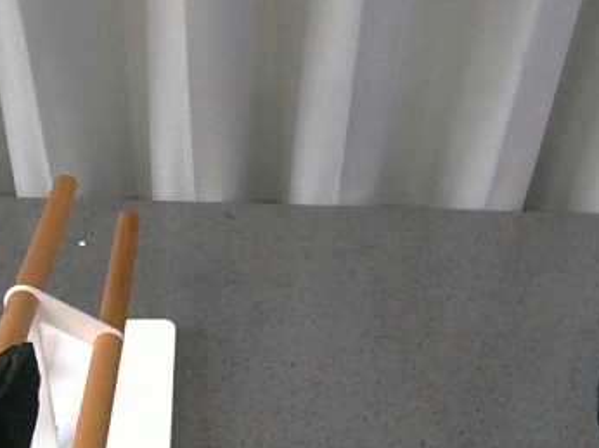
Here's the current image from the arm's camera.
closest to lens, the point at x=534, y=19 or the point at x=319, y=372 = The point at x=319, y=372.
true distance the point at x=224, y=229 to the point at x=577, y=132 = 14.5 in.
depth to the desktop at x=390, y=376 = 19.7 in.
